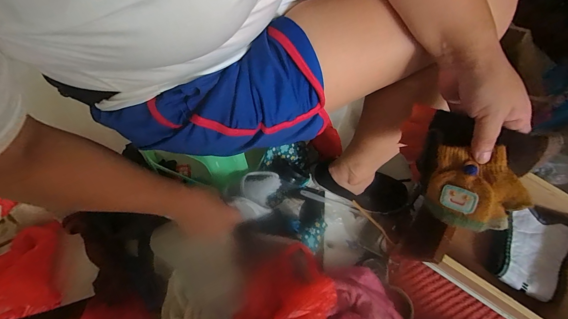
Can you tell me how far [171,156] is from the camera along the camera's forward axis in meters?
0.696

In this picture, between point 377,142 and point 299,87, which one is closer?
point 299,87

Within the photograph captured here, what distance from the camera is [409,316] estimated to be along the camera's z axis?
1.764 ft

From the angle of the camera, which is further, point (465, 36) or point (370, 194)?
point (370, 194)

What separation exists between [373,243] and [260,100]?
1.529 feet

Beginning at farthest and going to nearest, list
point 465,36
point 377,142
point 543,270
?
point 543,270 > point 377,142 > point 465,36

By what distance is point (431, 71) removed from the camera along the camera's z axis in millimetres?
312

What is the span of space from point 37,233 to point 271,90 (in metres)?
0.637

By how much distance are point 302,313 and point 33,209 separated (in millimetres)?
622

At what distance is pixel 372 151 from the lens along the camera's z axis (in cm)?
47.3

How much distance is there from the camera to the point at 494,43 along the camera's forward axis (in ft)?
0.795

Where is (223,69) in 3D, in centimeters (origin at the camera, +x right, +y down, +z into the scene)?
(-6.6, -10.0, 30.4)

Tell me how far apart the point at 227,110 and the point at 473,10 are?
25.2cm

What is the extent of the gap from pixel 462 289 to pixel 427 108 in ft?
1.508

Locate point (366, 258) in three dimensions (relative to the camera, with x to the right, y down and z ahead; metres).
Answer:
(0.182, 0.218, 0.599)

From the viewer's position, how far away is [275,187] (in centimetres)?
59.2

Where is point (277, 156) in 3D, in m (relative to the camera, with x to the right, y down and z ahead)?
(-0.014, -0.008, 0.653)

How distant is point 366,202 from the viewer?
61.8 centimetres

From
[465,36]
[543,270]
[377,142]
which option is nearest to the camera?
[465,36]

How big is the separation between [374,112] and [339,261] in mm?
338

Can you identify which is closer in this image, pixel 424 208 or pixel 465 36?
pixel 465 36

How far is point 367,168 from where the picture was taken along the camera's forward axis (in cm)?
51.2

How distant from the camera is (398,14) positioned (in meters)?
0.276
